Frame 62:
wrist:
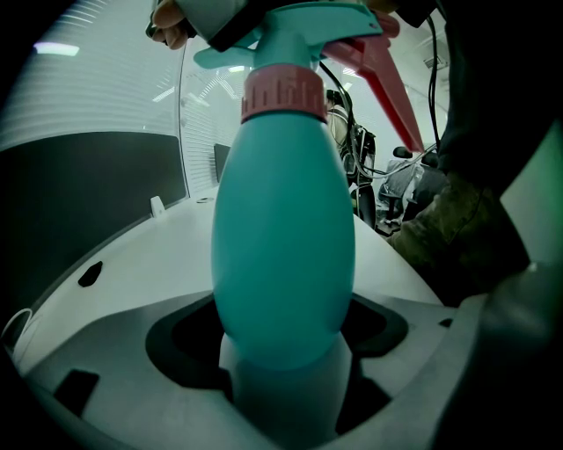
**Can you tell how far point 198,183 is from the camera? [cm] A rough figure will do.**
59 cm

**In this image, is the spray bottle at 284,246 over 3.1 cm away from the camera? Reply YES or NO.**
YES

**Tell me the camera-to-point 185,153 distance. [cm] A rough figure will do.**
45 cm

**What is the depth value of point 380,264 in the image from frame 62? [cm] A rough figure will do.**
15 cm

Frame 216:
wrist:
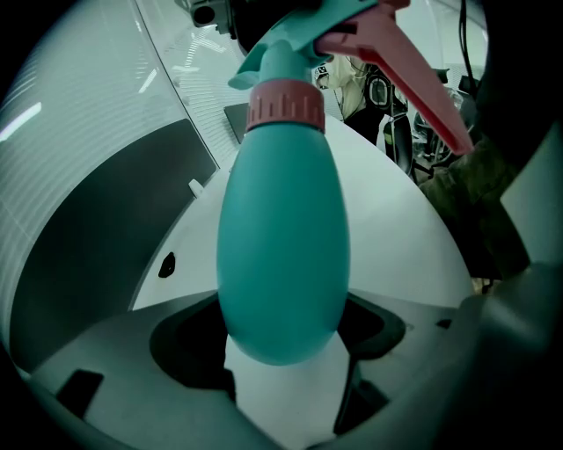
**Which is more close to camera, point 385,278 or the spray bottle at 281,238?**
the spray bottle at 281,238

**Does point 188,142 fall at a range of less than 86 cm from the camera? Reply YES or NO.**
YES

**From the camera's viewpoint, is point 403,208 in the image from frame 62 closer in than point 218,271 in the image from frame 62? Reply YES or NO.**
NO

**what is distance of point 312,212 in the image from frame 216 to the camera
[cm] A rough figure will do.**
6 cm

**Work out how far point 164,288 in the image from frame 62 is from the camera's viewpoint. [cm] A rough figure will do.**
12 cm

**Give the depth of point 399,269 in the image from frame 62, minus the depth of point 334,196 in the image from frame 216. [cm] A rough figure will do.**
8 cm

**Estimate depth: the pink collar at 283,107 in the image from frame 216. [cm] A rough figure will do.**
5 cm

